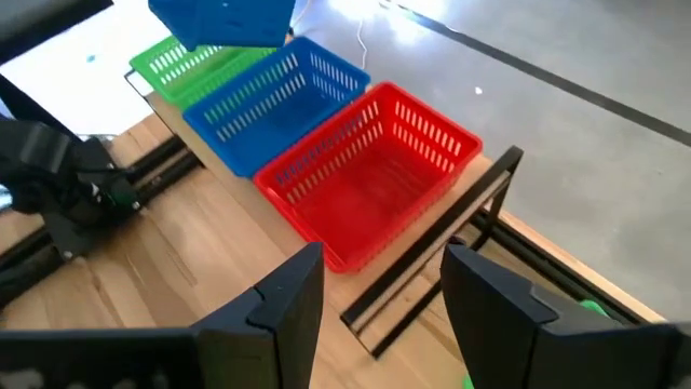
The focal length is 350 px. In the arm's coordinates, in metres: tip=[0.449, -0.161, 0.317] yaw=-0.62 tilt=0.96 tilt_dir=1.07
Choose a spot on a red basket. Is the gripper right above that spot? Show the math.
Red basket: pixel (367, 178)
Where the gripper would land: (407, 380)
Gap right in the picture ~ -0.023 m
Gap up in the picture ~ 0.159 m
Picture right, in the arm's axes = (cos(yaw), sin(yaw)) = (cos(-0.62), sin(-0.62)) = (0.814, -0.581)
Picture up, in the arm's axes = (-sin(yaw), cos(yaw)) = (0.581, 0.814)
Move = gap right * picture right + gap up * picture up = -0.023 * (0.814, -0.581) + 0.159 * (0.581, 0.814) = (0.074, 0.143) m
Goal = tip + move = (0.449, -0.161) + (0.074, 0.143) = (0.523, -0.018) m
Distance to move = sqrt(0.074**2 + 0.143**2) = 0.161 m
Lined up (within 0.02 m)? 0.161 >= 0.02, so no
